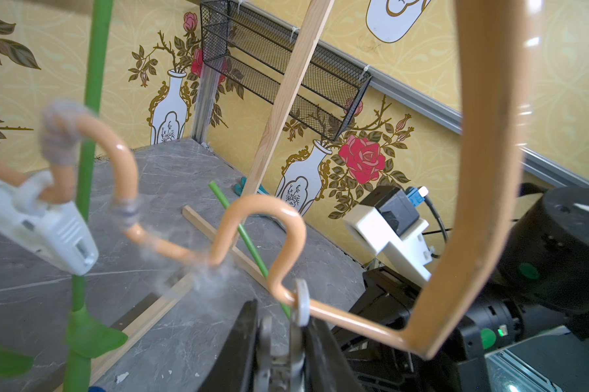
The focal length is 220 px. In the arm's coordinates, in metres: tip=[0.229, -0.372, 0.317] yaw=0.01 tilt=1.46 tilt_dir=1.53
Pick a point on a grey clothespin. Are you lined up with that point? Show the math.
Grey clothespin: pixel (300, 301)
Spot straight below the gripper: (276, 313)
Offset right in the picture ≈ 0.000 m
Offset up in the picture ≈ -0.006 m, ignoring height (the point only appears above the landing spot because of the viewpoint)
Picture right, in the arm's axes = (cos(yaw), sin(yaw)) = (cos(0.01), sin(0.01)) = (1.000, 0.010)
Picture up, in the arm's axes = (-sin(yaw), cos(yaw)) = (-0.010, 1.000)
Move = offset right · picture right + offset up · picture up = 0.000 · (1.000, 0.010) + (-0.006) · (-0.010, 1.000) = (0.000, -0.006) m
New position = tip + move = (0.229, -0.372) + (0.000, -0.006) = (0.229, -0.378) m
Distance to move = √(0.000² + (-0.006)²) = 0.006 m
Lined up (within 0.02 m)? 0.006 < 0.02, so yes
